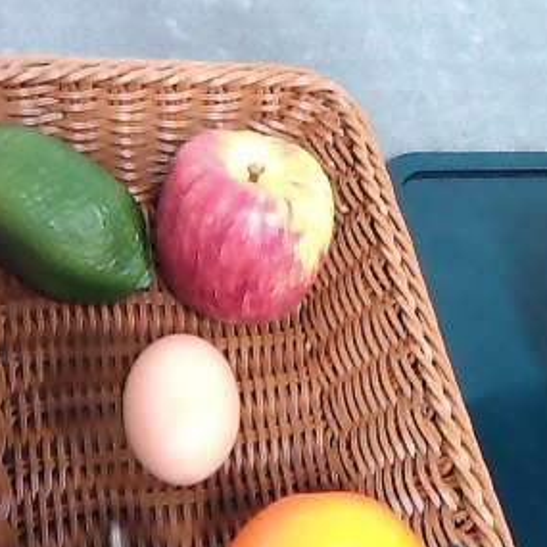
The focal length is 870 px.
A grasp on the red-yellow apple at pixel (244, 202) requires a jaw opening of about 3 in.
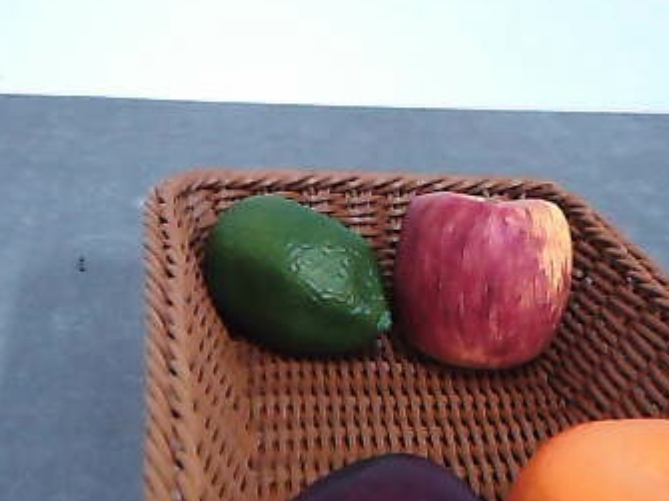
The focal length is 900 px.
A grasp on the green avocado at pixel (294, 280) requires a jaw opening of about 2 in.
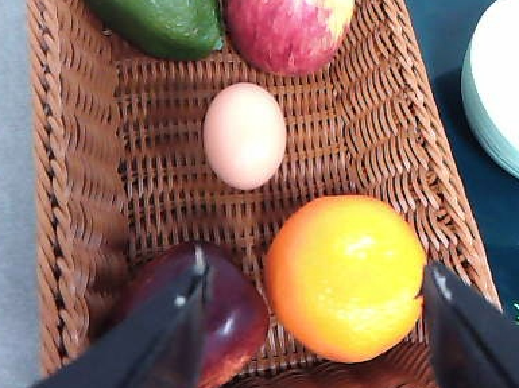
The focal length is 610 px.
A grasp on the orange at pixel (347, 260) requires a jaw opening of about 3 in.
